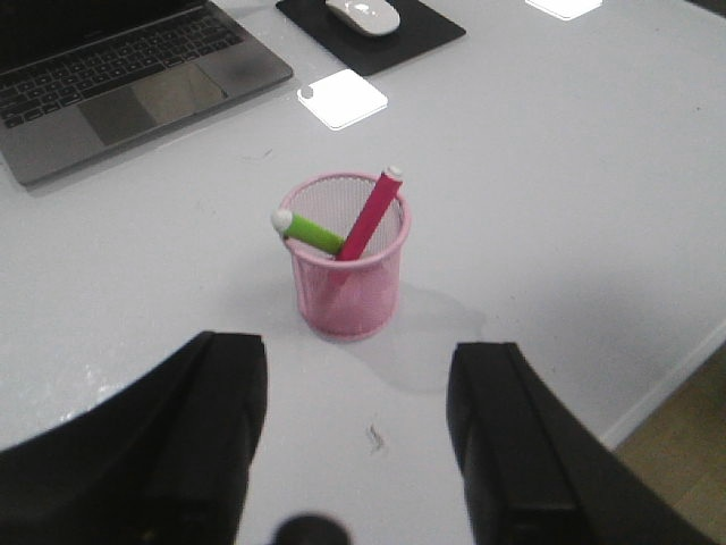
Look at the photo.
Operator: Depth to the holder at (346, 285), please.
Robot: About 36.2 centimetres.
Operator: From the camera, how far is the surface at (320, 479)?
Robot: About 35.6 centimetres.
Operator: depth of the surface at (703, 137)
Robot: About 56.2 centimetres.
Operator: Need the closer of the surface at (319, 190) and the surface at (32, 249) to the camera.
Robot: The surface at (319, 190).
Operator: Give me the range from the camera to the surface at (675, 232).
Robot: About 48.4 centimetres.
Operator: How far is the surface at (2, 332) from me, looking through this camera?
Robot: About 42.5 centimetres.
